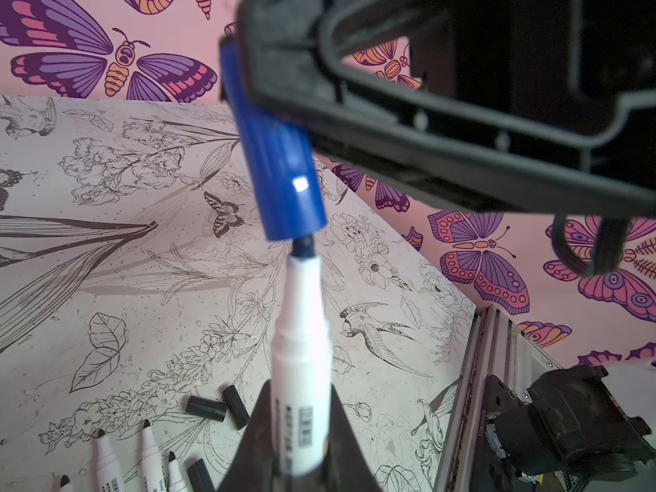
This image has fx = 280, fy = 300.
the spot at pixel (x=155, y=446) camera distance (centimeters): 20.2
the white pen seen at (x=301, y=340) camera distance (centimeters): 5.8
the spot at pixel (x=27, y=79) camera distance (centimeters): 35.0
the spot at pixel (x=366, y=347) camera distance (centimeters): 39.2
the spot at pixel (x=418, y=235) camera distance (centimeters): 69.3
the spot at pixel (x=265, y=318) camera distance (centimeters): 33.5
